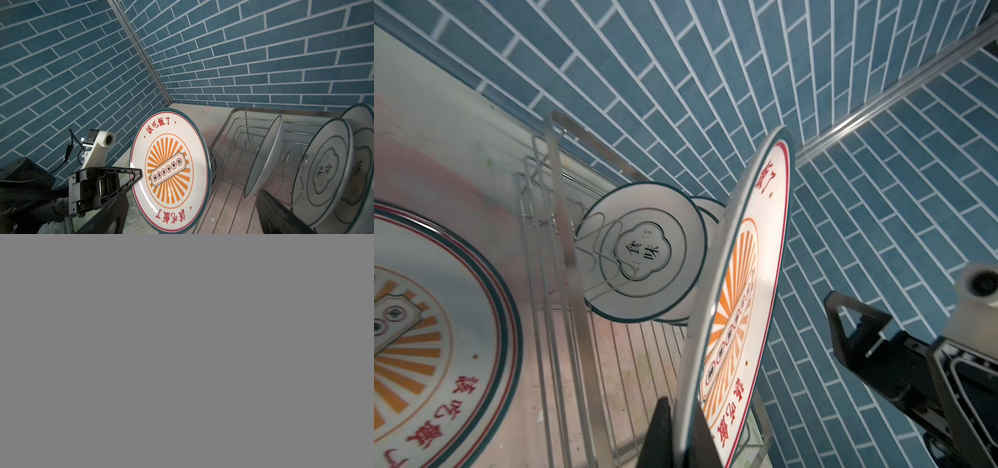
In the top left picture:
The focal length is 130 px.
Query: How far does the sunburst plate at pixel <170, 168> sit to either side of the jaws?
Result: Should be 3.2 cm to the left.
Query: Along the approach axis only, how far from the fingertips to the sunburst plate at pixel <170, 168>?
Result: The sunburst plate at pixel <170, 168> is 10.3 cm ahead.
